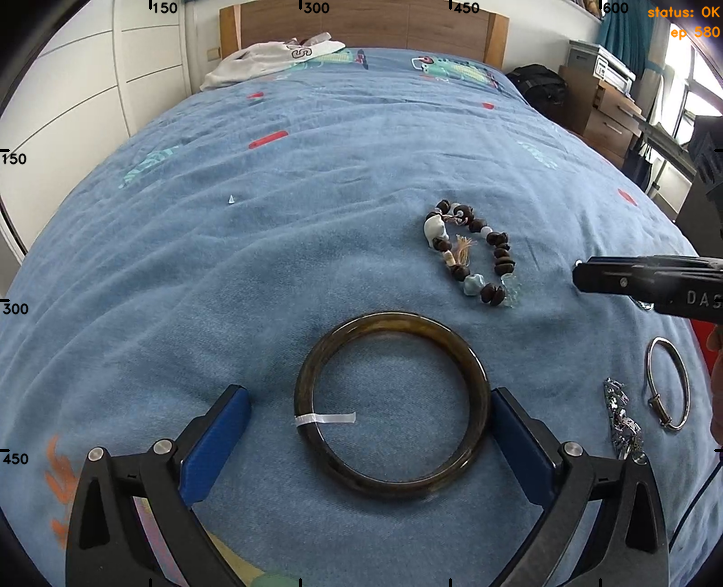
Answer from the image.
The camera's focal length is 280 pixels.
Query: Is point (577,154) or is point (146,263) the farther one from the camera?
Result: Point (577,154).
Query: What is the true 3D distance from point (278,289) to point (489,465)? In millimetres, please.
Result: 117 mm.
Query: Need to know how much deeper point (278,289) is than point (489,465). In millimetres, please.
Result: 37 mm.
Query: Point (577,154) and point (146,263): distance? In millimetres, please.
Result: 663 mm.
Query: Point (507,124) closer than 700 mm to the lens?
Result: Yes.
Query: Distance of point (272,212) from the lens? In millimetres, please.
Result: 159 mm.
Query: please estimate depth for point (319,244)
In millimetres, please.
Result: 140 mm.
